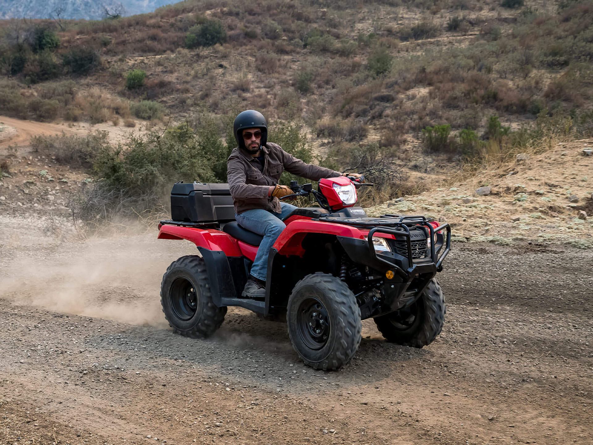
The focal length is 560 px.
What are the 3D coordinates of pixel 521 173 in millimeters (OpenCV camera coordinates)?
(4596, -1001, 11539)

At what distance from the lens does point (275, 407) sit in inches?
159

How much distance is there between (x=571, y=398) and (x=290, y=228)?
2502 mm

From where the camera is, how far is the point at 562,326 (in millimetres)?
5836

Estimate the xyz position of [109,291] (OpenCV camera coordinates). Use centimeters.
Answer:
(-269, 99, 811)

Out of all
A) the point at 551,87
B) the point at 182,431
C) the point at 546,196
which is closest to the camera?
the point at 182,431

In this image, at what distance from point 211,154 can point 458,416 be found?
11170 mm

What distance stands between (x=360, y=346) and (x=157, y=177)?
892cm

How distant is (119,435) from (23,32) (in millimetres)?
40219

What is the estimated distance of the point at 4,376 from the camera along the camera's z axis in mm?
4664

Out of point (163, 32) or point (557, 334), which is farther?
point (163, 32)

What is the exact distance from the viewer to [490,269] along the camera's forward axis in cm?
795

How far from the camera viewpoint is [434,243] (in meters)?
4.59

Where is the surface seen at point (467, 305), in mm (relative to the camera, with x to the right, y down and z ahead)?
(2056, 999, 6773)

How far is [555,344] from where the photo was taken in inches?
210

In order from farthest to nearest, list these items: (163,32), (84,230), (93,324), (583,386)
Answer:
(163,32), (84,230), (93,324), (583,386)

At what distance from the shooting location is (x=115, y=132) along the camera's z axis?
82.1 feet

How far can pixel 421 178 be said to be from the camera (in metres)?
14.7

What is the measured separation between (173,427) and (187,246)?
708 centimetres

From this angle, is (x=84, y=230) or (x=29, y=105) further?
(x=29, y=105)

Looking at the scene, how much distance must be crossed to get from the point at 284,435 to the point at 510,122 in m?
17.6

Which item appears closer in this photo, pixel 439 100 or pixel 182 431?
pixel 182 431

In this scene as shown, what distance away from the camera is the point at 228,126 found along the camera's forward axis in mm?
15344
